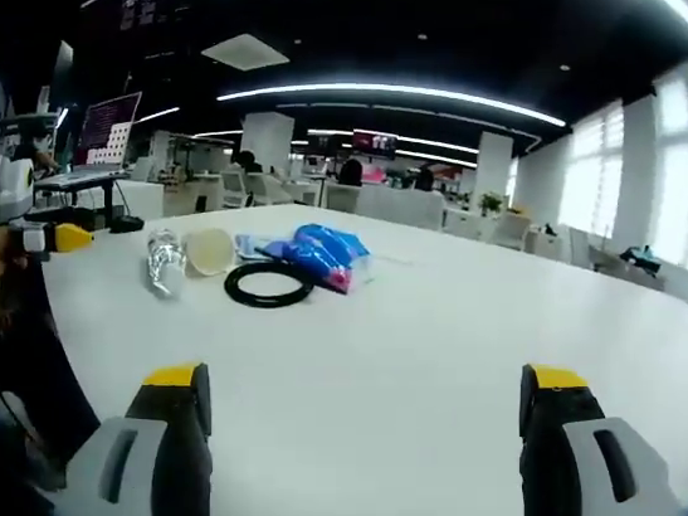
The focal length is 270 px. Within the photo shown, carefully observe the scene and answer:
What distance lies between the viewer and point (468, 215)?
2928 mm

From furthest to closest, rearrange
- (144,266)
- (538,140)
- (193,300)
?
(538,140) → (144,266) → (193,300)

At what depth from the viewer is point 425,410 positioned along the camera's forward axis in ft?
0.604

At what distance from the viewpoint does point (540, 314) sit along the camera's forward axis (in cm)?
38.7

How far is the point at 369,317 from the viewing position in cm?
33.0

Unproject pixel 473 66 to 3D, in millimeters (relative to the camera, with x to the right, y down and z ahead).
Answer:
(1653, -2513, 2506)

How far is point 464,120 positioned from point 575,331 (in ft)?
18.848

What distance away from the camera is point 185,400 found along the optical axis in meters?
0.071

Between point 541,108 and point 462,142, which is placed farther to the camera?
point 462,142

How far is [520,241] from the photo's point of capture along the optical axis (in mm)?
2590

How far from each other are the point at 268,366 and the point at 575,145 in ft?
16.390

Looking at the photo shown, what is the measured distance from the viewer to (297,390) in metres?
0.194

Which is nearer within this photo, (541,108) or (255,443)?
(255,443)

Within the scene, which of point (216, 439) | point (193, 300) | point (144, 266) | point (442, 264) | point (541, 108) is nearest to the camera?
point (216, 439)

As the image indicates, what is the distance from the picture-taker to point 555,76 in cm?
190.4

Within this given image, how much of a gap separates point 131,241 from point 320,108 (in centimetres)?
607.3

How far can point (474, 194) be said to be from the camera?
507.7 centimetres

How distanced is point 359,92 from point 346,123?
39.84 inches

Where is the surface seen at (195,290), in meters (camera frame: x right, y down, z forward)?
(-0.202, 0.044, 0.321)

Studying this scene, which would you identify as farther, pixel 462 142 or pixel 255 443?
pixel 462 142

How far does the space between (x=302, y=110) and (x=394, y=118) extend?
217.5 cm

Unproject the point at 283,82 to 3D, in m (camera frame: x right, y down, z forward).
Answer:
(-1.180, -3.246, 4.096)

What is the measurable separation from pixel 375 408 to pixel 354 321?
13.9 cm
